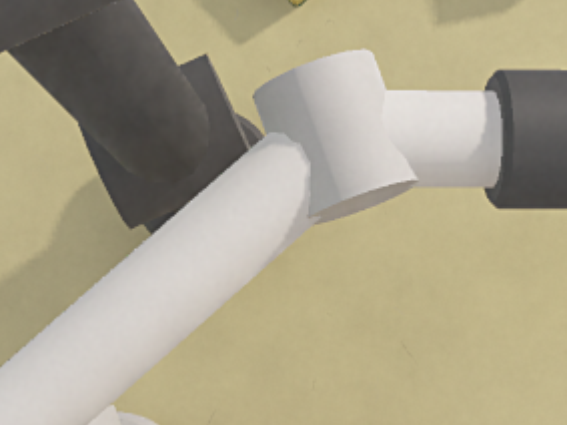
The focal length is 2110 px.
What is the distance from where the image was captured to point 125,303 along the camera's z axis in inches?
35.20

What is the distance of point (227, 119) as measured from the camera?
3.554ft

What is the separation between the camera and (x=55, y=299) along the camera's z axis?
130.3 centimetres

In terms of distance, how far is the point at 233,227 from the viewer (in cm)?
90.2

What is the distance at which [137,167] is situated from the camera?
1.046 m

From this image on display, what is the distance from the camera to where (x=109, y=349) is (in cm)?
89.1

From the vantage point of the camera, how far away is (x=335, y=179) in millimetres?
903
